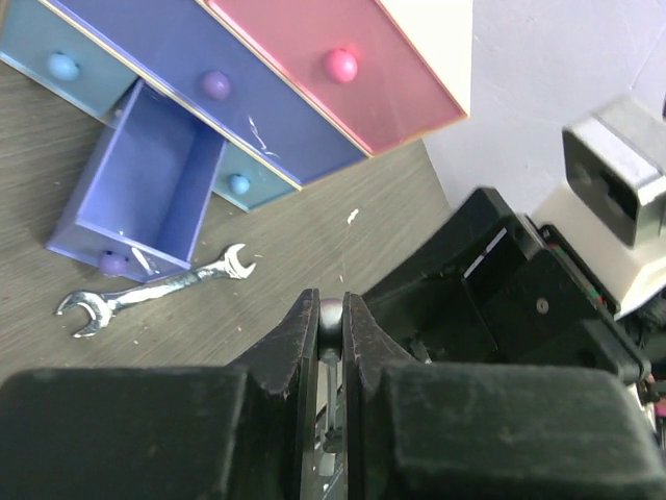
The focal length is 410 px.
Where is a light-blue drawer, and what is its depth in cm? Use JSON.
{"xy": [246, 182], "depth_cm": 36.4}
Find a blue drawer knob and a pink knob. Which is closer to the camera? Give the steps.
Blue drawer knob: at (63, 68), depth ≈ 27.3 cm
Pink knob: at (340, 65), depth ≈ 23.7 cm
Depths: 23.7 < 27.3
Closer: pink knob
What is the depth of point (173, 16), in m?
0.232
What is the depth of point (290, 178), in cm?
35.2
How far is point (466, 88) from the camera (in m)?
0.266
